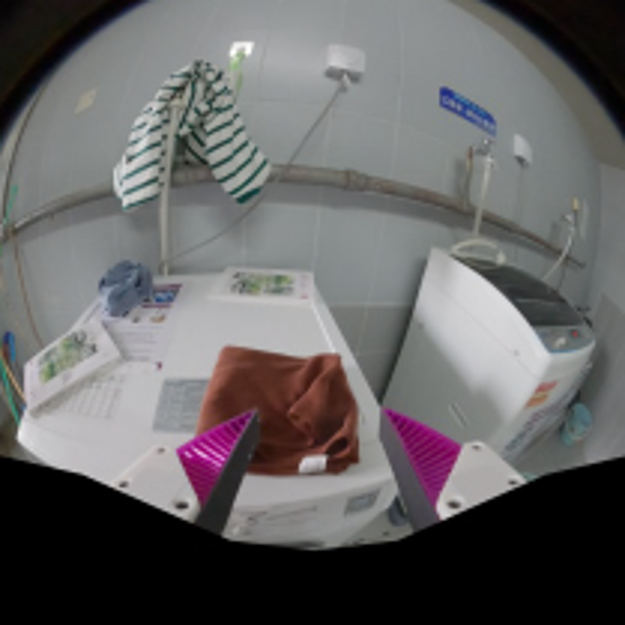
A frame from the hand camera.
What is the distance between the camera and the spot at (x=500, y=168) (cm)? 68 cm
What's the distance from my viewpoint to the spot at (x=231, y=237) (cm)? 67 cm
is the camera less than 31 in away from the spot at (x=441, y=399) yes
